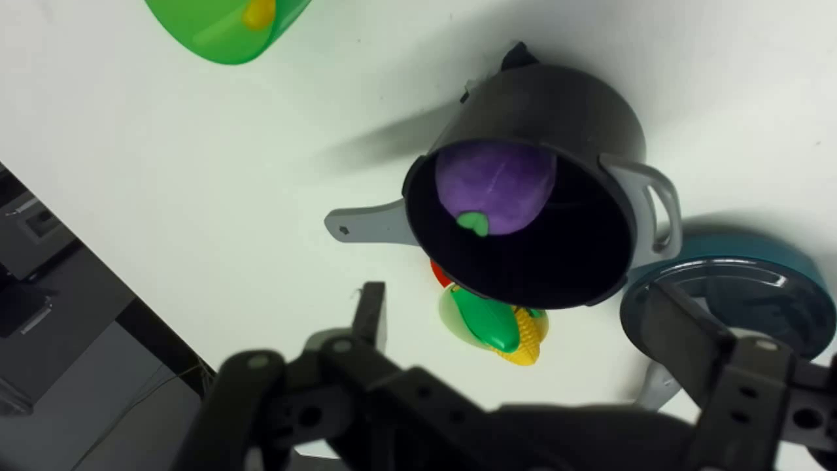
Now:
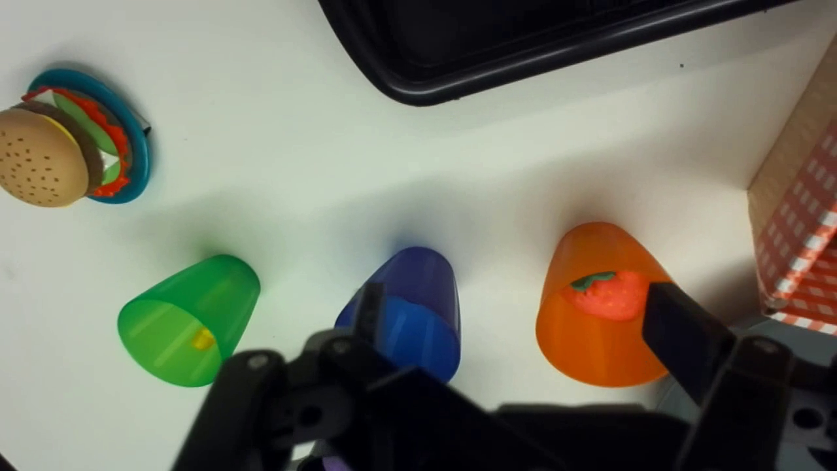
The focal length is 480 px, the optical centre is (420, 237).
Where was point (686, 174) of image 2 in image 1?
out of view
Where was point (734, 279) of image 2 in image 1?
out of view
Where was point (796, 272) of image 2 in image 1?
out of view
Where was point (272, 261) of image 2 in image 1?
out of view
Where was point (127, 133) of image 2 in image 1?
out of view
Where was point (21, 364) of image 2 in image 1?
[97, 148]
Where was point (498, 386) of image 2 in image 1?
[719, 70]
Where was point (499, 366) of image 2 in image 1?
[729, 23]
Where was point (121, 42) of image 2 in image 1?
out of view
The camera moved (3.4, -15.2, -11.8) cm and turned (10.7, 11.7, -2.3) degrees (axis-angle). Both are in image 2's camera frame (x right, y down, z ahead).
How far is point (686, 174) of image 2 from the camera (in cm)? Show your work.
Match in image 1: out of view, so can't triangulate
Depth ≈ 28.4 cm
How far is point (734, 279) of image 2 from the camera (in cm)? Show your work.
Match in image 1: out of view, so can't triangulate
Depth ≈ 30.9 cm
